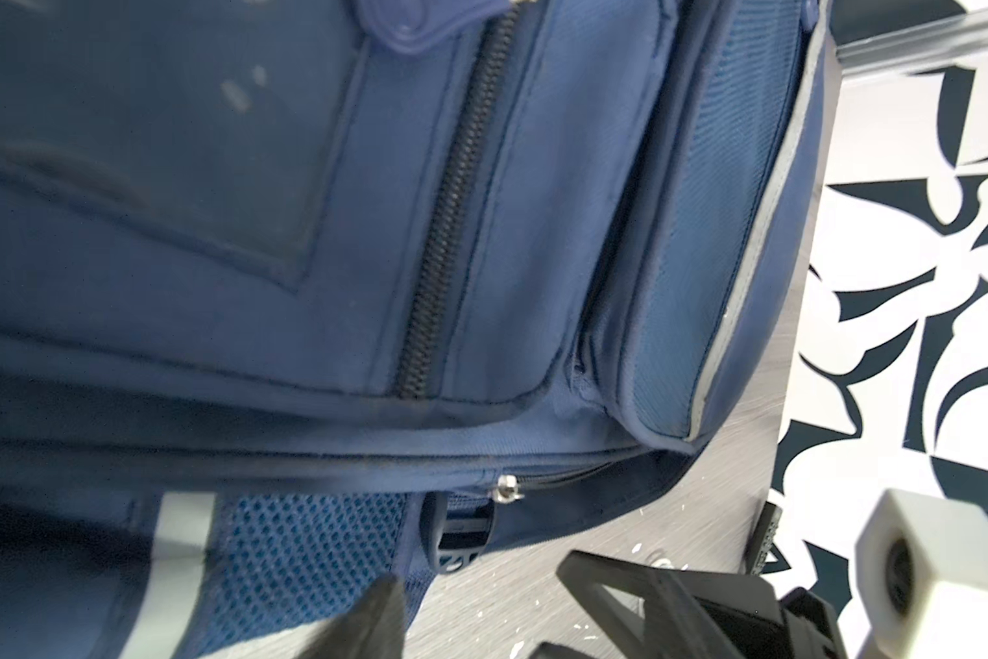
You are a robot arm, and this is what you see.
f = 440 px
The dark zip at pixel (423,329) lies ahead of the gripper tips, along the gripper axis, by 0.02 meters.
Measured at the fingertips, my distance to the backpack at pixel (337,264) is 0.08 meters.
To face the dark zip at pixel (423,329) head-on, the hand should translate 0.02 meters left and 0.05 meters up.
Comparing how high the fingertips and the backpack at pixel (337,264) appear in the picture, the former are lower.
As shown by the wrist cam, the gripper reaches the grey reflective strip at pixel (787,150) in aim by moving up.
